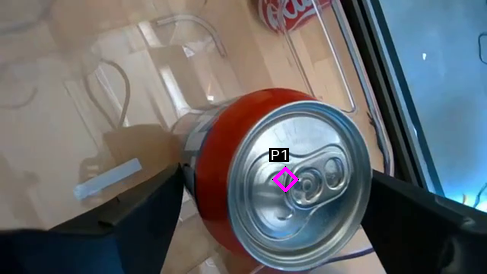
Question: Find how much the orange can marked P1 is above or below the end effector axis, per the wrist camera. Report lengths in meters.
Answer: 0.016 m up

